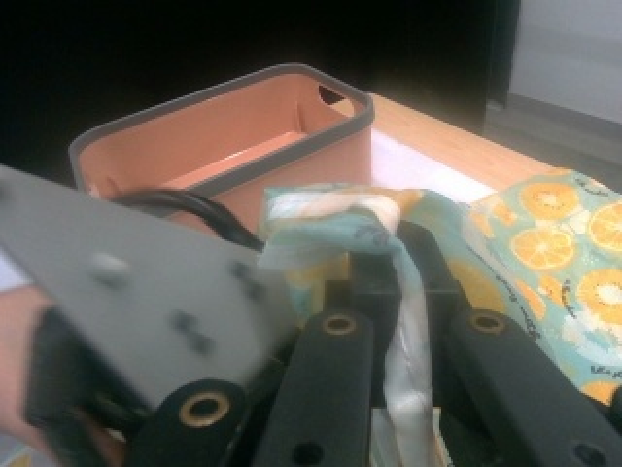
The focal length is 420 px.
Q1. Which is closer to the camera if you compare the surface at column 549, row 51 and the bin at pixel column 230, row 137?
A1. The bin at pixel column 230, row 137 is nearer the lens.

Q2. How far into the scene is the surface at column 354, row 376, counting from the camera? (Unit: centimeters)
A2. The camera is 6.0 cm from the surface at column 354, row 376.

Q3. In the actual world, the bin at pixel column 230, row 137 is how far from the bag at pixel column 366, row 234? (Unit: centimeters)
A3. ~47.0 cm

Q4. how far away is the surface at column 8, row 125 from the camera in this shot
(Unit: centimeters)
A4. I'd estimate 54.1 cm.

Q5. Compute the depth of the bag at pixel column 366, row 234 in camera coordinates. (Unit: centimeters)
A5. 9.2 cm from the camera.

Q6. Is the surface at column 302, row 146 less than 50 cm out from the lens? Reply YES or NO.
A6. YES.

